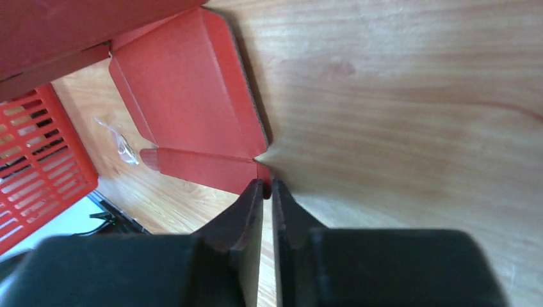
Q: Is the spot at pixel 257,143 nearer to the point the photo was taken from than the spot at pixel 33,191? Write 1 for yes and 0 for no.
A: 1
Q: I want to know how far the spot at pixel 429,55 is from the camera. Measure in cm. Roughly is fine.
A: Approximately 8 centimeters
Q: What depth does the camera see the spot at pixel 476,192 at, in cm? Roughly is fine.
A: Approximately 9 centimeters
